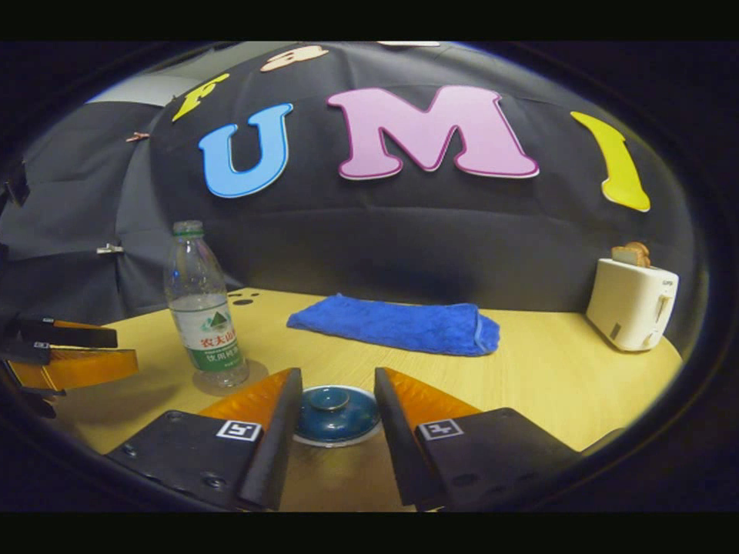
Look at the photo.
Q: please estimate depth for the folded blue towel at column 399, row 325
A: 422mm
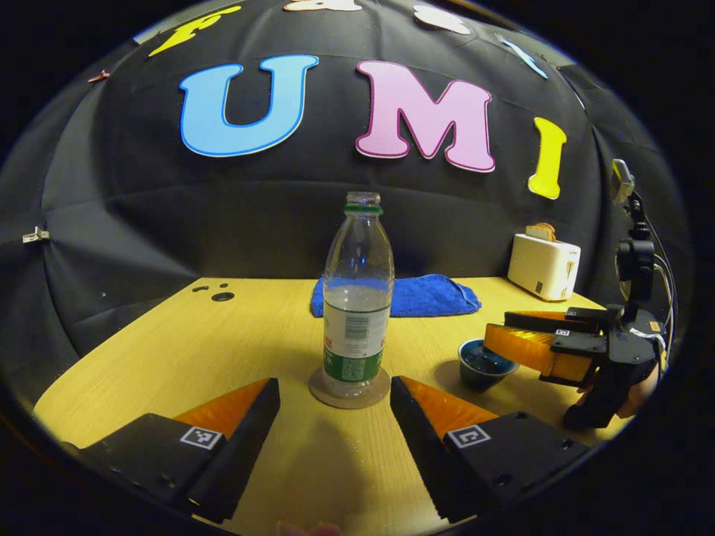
Q: please estimate depth for the round coaster at column 348, row 402
A: 219mm
